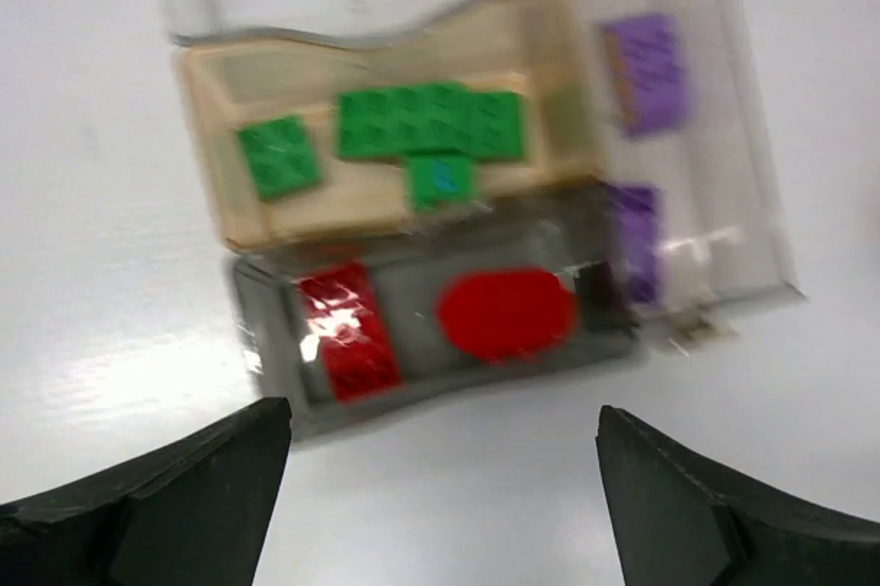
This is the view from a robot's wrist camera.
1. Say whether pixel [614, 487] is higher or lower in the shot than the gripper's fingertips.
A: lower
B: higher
A
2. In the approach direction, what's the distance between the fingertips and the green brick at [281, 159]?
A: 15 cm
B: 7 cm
A
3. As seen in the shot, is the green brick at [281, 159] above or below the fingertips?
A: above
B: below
A
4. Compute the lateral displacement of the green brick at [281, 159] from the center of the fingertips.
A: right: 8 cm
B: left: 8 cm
B
